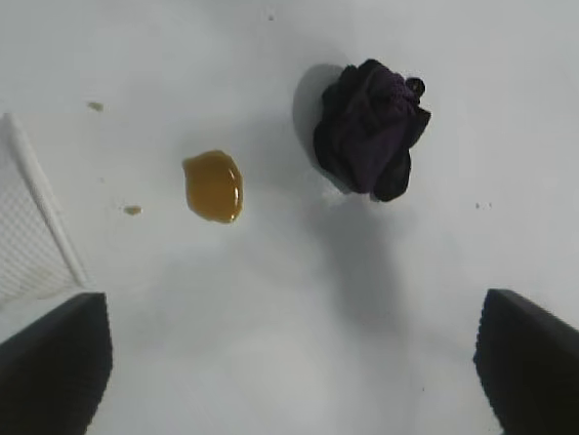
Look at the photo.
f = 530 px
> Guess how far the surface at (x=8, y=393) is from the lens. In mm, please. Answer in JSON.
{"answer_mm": 85}
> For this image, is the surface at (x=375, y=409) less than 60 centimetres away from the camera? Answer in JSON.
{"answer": true}
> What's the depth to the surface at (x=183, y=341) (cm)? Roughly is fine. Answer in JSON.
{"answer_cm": 36}
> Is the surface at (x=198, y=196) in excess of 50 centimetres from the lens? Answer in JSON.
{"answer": false}
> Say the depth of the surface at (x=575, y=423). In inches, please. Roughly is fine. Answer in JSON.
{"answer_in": 3}
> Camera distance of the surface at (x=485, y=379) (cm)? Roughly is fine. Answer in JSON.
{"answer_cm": 12}
